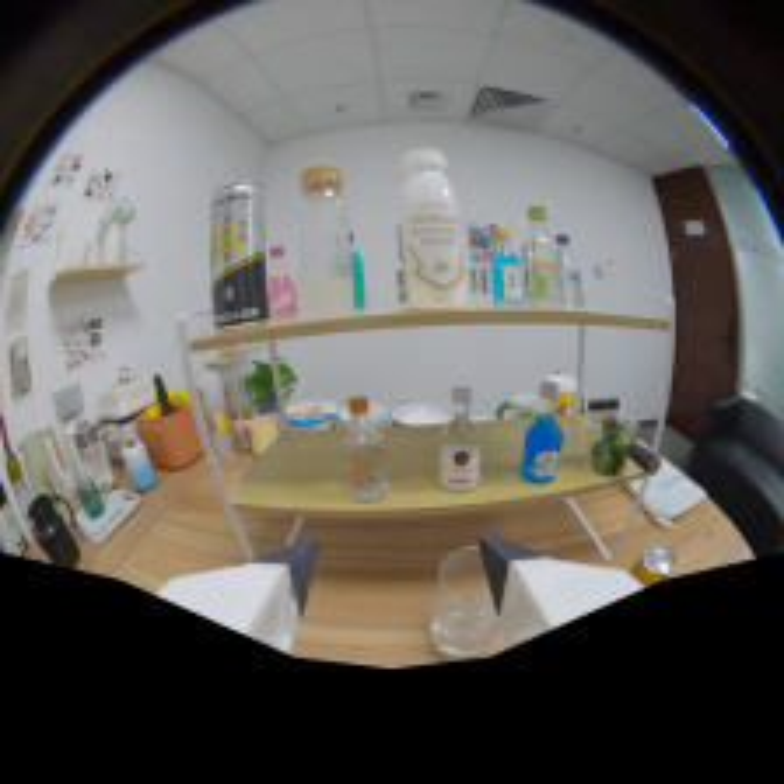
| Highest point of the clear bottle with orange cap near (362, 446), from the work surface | 25.1 centimetres |
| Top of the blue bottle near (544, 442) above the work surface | 24.7 centimetres |
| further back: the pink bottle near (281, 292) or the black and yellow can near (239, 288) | the pink bottle |
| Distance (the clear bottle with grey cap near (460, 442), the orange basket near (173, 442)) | 69.9 centimetres |
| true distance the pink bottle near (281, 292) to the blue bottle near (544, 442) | 33.4 centimetres |
